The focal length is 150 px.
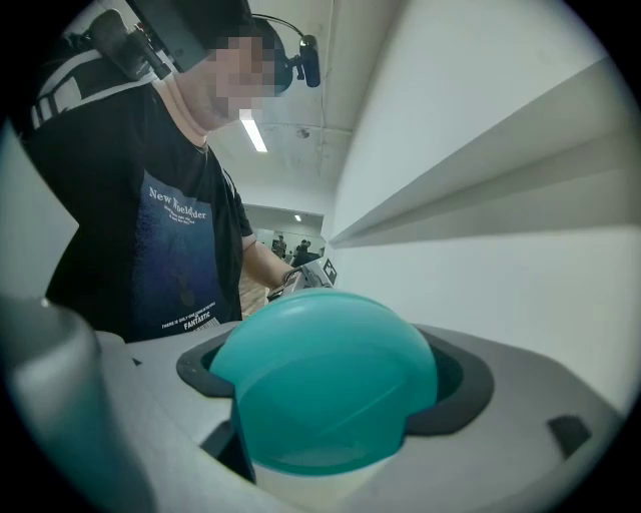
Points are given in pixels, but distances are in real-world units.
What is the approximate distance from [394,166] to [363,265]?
2.777ft

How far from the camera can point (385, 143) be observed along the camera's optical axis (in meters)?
0.611

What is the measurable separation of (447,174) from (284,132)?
2.766 metres

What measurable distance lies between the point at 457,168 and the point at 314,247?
454.4 centimetres

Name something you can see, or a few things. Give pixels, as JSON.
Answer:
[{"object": "teal spray bottle", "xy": [326, 382]}]

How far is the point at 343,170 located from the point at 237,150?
2581mm

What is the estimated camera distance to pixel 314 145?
2.462 meters

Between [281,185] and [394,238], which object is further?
[281,185]

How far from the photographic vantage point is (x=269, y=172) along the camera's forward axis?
10.699ft

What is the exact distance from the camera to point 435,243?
46.2cm

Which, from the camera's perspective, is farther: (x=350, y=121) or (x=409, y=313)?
(x=350, y=121)

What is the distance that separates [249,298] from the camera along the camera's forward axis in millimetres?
3214

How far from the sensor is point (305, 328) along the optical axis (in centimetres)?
5.2

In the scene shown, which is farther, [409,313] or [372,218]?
[372,218]

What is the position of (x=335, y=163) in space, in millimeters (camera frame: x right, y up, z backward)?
(175, 1753, -2751)

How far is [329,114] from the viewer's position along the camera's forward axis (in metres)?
1.587

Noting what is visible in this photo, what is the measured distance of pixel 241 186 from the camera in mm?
3234

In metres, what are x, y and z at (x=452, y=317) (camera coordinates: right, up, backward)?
(0.356, -0.183, -0.336)
